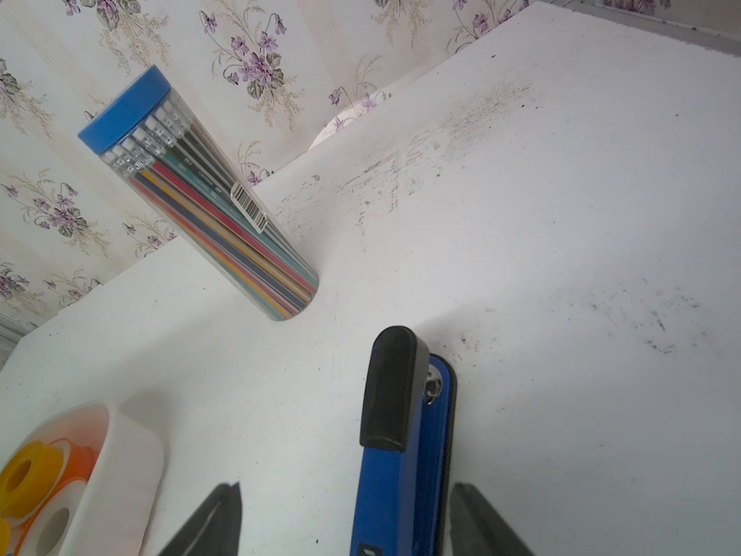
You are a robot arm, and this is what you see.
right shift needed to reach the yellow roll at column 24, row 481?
Nope

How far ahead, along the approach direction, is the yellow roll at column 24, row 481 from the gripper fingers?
0.129 m

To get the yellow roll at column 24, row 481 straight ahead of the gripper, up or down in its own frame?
Down

